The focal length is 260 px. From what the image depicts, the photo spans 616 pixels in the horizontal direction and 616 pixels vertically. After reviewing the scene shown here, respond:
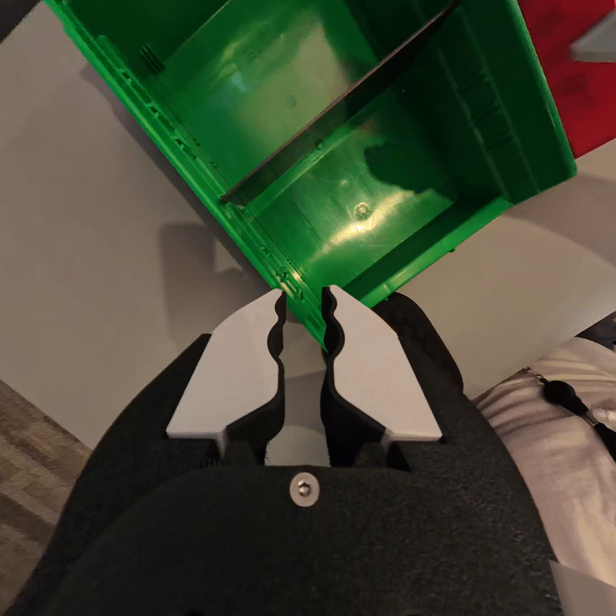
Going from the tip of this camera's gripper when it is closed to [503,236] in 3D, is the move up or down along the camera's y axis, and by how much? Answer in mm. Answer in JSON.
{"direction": "up", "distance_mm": 71}

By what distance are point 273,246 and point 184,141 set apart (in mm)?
113

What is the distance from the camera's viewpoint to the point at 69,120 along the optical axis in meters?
0.232

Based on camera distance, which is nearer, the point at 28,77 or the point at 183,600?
the point at 183,600

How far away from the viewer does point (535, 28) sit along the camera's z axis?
195 millimetres

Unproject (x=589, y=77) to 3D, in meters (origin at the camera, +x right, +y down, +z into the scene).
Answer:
(0.200, -0.164, 0.184)

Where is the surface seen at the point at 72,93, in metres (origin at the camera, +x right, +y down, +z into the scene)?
(-0.207, -0.189, 0.227)

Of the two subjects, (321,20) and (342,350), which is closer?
(342,350)

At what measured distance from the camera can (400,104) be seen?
0.805 feet

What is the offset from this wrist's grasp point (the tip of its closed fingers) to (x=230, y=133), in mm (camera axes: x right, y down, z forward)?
(-71, -155, 99)

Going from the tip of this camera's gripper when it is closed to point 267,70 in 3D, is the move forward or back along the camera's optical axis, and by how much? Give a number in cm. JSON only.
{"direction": "forward", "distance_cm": 8.9}

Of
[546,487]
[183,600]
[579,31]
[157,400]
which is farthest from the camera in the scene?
[546,487]

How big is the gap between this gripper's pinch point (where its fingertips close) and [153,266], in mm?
208

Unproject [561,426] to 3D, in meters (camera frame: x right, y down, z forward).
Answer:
(0.287, 0.135, 0.293)

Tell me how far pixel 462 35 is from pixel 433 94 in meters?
0.045

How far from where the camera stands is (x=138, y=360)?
29.7 cm

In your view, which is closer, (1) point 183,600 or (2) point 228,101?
(1) point 183,600

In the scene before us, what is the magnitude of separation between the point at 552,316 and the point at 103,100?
52.7 cm

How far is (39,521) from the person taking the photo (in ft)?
4.133

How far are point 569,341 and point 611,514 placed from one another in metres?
0.184

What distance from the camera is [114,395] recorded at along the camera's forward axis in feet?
1.007

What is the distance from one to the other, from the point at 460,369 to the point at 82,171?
0.464 metres

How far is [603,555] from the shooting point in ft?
0.722

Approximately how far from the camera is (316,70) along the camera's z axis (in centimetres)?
23.5

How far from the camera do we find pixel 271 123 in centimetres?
24.4

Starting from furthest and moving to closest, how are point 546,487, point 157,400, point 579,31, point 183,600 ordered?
point 546,487, point 579,31, point 157,400, point 183,600

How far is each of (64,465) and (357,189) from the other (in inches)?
67.07
